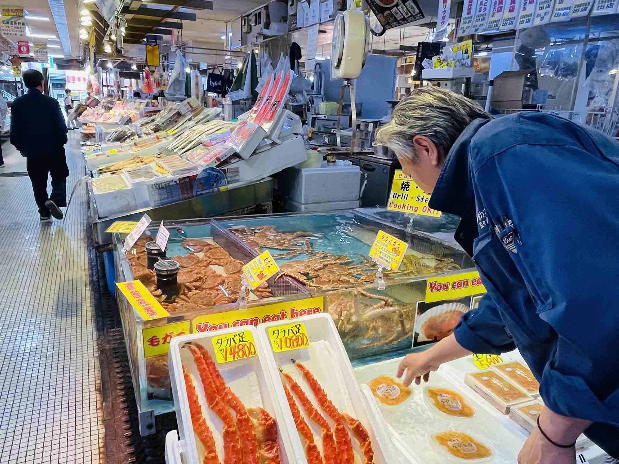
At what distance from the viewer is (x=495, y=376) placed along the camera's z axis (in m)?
1.79

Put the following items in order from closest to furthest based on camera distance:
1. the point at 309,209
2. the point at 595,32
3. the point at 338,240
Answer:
the point at 338,240, the point at 309,209, the point at 595,32

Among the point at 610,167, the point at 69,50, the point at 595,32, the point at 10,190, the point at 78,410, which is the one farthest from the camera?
the point at 69,50

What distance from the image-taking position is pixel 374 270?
2.52m

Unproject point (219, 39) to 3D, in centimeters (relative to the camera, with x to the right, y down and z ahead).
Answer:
(-389, -825, 1966)

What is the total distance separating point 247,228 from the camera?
3034 mm

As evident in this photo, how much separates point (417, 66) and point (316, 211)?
12.1 feet

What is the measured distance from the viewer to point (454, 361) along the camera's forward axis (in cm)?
193

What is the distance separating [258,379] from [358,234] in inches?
72.1

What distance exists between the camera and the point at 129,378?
2471mm

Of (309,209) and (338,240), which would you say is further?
(309,209)

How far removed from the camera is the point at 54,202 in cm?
586

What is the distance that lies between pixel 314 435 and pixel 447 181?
0.82m

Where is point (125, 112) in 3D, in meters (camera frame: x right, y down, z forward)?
(-3.89, -2.52, 9.64)

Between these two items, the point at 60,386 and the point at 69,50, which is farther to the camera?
the point at 69,50

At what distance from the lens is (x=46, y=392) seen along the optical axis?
2.43m

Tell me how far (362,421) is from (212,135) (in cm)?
360

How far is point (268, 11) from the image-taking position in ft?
27.2

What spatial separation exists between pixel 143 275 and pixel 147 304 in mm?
591

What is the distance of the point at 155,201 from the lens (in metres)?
3.44

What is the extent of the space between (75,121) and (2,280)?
497 inches

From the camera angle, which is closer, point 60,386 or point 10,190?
point 60,386

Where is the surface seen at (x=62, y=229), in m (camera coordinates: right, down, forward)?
(-3.01, -0.03, 5.52)
